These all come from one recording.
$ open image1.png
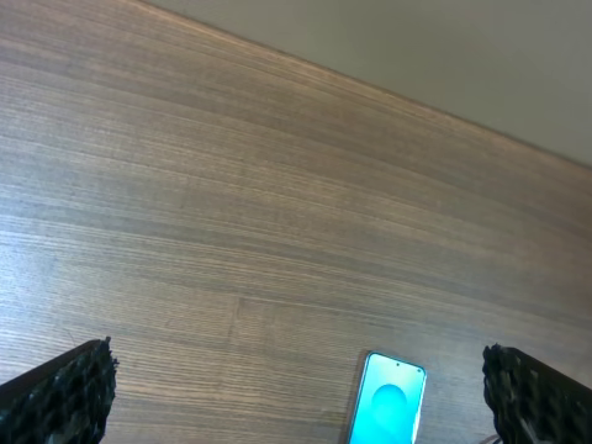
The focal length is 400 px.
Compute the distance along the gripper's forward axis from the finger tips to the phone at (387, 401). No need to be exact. ~21 centimetres
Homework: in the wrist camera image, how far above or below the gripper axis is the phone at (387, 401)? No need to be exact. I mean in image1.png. 27 centimetres down
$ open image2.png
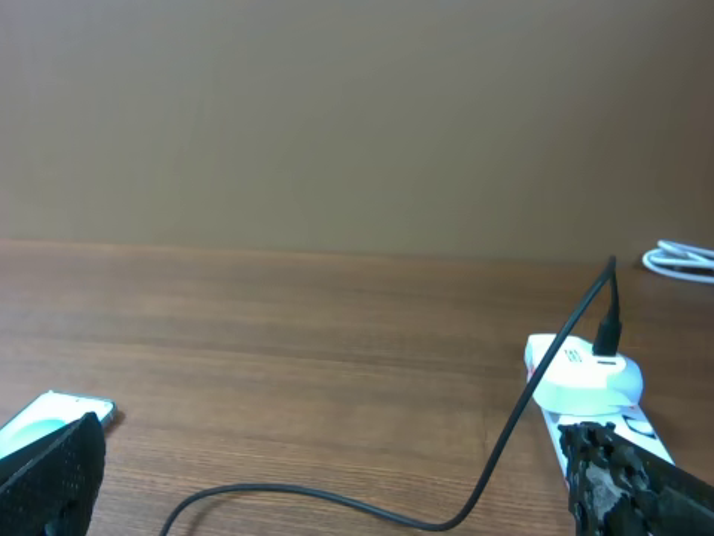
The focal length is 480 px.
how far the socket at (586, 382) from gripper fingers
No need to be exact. ~28 centimetres
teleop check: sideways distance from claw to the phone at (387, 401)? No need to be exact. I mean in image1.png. 8 centimetres to the right
